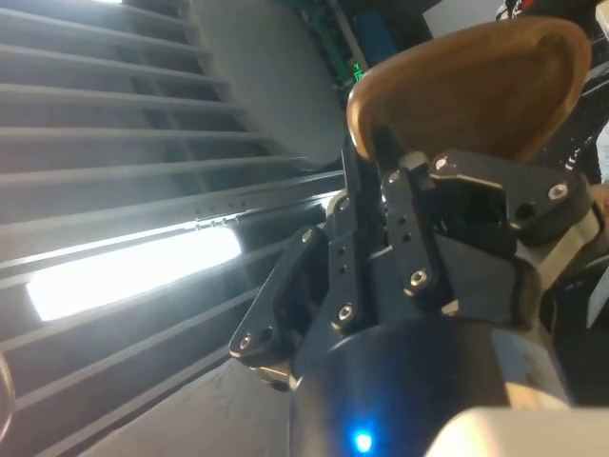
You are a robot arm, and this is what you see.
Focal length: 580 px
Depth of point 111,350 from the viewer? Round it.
The depth of point 111,350 is 2.2 m.

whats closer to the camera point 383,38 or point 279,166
Point 383,38 and point 279,166 differ in depth, and the closer of them is point 279,166.

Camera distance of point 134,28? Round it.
Point 134,28 is at a depth of 3.1 m.

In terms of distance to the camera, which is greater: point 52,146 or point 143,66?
Of point 52,146 and point 143,66, the more distant from the viewpoint is point 143,66.

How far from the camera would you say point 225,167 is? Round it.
Measured from the camera, point 225,167 is 3.1 m away.

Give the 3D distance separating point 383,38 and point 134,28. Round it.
Measured in 3D, the distance from point 383,38 to point 134,28 is 2.2 m.

